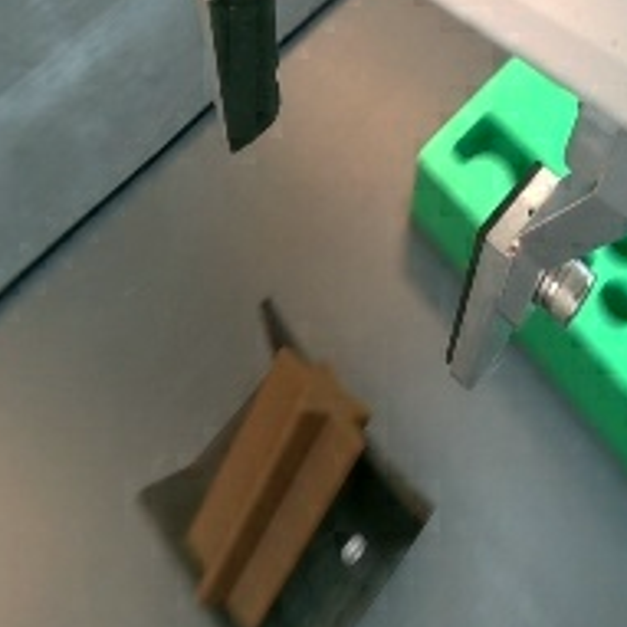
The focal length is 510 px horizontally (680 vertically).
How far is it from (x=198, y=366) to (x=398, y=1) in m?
0.298

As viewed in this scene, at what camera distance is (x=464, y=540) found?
0.301 metres

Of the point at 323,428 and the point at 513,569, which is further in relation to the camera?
the point at 513,569

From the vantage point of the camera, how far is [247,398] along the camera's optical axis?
0.338 m

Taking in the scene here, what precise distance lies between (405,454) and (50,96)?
30.9 centimetres

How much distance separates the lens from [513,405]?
12.85 inches

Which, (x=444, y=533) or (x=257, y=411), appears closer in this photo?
(x=257, y=411)

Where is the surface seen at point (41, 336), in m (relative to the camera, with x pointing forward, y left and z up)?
(0.362, 0.191, -0.012)

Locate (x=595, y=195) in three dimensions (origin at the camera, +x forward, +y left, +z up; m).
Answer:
(0.091, -0.051, 0.016)

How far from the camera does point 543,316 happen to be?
307 millimetres

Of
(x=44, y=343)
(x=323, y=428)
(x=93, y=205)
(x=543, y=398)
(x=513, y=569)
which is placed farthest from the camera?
(x=93, y=205)

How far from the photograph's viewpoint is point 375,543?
296mm

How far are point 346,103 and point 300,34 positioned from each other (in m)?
0.072

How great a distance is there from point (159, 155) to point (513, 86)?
0.268 metres

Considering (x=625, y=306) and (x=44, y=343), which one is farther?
(x=44, y=343)

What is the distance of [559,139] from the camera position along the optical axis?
33.3 cm

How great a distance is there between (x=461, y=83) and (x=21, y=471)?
0.388 metres

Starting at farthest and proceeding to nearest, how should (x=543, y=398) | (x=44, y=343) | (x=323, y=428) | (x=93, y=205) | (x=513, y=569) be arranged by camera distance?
(x=93, y=205), (x=44, y=343), (x=543, y=398), (x=513, y=569), (x=323, y=428)

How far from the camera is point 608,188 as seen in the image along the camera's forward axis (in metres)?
0.089

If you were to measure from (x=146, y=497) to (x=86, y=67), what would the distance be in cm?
24.0

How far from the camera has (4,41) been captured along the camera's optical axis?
0.354 m

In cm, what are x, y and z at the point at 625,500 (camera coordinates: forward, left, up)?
(30.3, -18.9, -8.5)

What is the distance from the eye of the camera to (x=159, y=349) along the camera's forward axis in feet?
1.160
